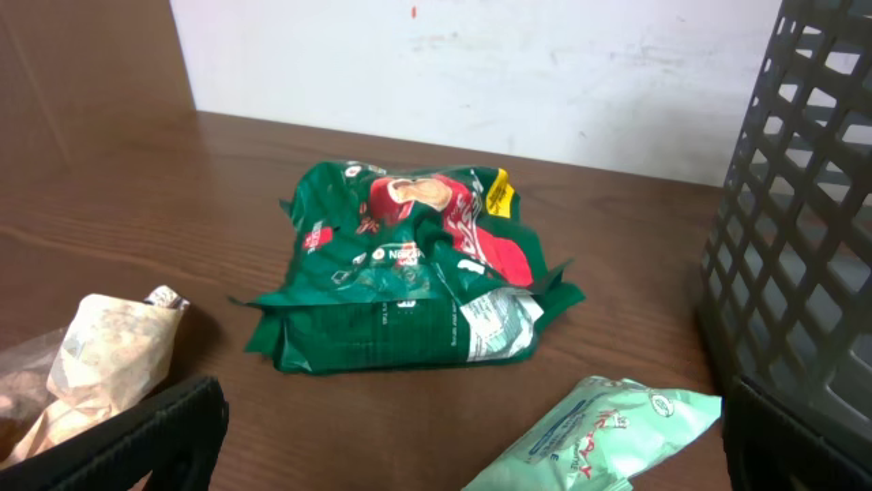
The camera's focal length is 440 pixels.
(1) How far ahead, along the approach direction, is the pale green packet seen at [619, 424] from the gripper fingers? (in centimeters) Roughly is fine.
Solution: 8 cm
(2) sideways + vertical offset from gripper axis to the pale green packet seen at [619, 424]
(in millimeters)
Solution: right: 88 mm / down: 101 mm
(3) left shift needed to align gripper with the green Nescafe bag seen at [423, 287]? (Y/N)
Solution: Y
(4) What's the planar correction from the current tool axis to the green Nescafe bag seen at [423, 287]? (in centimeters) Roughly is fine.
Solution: left: 1 cm / down: 7 cm
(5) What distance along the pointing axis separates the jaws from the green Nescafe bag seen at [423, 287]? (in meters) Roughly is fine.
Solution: 0.17 m
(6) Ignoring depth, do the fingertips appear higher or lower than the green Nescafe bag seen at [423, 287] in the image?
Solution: lower
